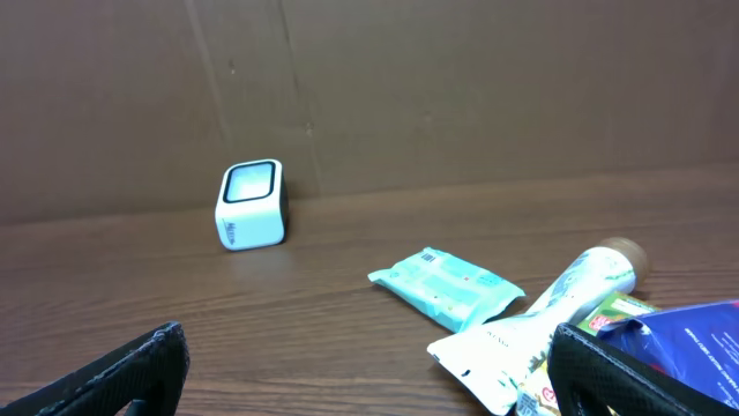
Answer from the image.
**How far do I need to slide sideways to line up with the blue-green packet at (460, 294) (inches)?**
right: 3.4 inches

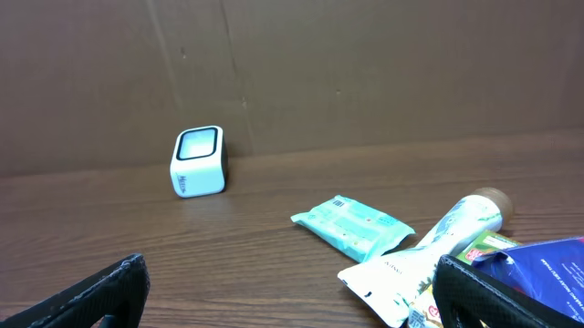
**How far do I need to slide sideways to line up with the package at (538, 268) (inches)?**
right: 6.4 inches

